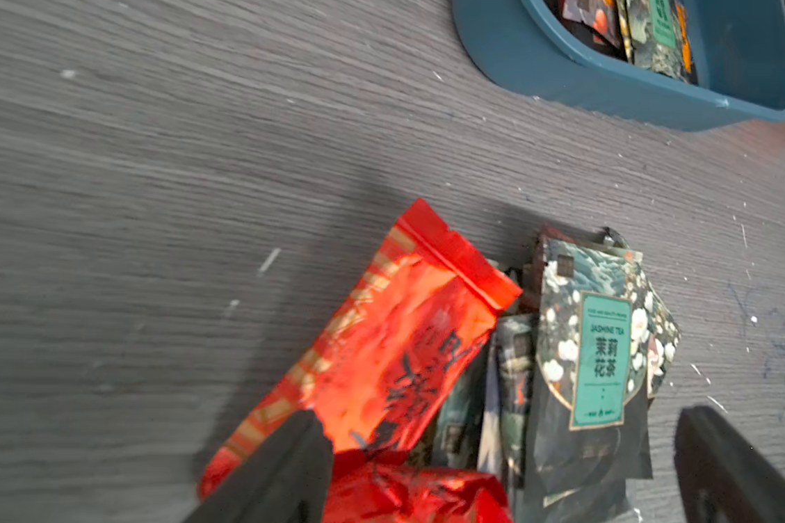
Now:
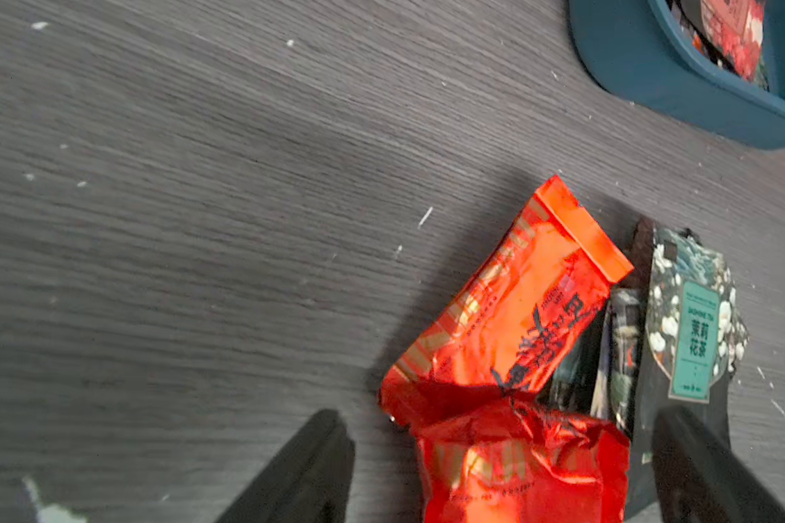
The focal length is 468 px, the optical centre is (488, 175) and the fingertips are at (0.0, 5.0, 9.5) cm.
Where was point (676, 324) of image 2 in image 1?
[576, 347]
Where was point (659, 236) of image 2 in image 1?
[551, 251]
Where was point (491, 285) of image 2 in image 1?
[343, 336]
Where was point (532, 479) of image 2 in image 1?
out of view
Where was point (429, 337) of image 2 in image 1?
[266, 408]
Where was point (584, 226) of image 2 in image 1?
[460, 252]
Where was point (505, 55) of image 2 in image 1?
[372, 60]
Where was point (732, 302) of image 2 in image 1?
[649, 307]
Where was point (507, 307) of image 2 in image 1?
[366, 358]
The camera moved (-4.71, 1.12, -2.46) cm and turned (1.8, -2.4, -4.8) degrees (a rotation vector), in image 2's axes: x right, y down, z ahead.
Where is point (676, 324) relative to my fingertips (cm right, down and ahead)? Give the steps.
In image 1: (576, 347)
Lens distortion: small
Without the rotation = (576, 347) rotated by (-1.8, 2.4, 4.8) degrees = (582, 373)
Disparity in x = 582 − 676 = -94 px
Pixels from centre = 582 − 488 = 94 px
Depth = (focal length × move right − pixels from centre × move ahead) / disparity = (468 × (-4.71) − 94 × (-2.46)) / (-94) = (-2204.28 − (-231.24)) / (-94) = -1973.04 / (-94) = 21.0 cm
Right of the camera ≈ 8.4 cm
Down from the camera ≈ 6.3 cm
From the fingertips = (right, down, depth) − fingertips = (8.4, 6.3, 21.0) − (0.0, 5.0, 9.5) = (8.4, 1.3, 11.5) cm
Between the fingers? no
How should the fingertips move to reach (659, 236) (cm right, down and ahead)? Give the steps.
In image 1: (551, 251)
Lens distortion: small
Without the rotation = (551, 251) rotated by (-1.8, 2.4, 4.8) degrees = (564, 273)
Disparity in x = 564 − 659 = -95 px
Pixels from centre = 564 − 488 = 76 px
Depth = (focal length × move right − pixels from centre × move ahead) / disparity = (468 × (-4.71) − 76 × (-2.46)) / (-95) = (-2204.28 − (-186.96)) / (-95) = -2017.32 / (-95) = 21.2 cm
Right of the camera ≈ 7.7 cm
Down from the camera ≈ 2.6 cm
From the fingertips = (right, down, depth) − fingertips = (7.7, 2.6, 21.2) − (0.0, 5.0, 9.5) = (7.7, -2.4, 11.7) cm
Between the fingers? no
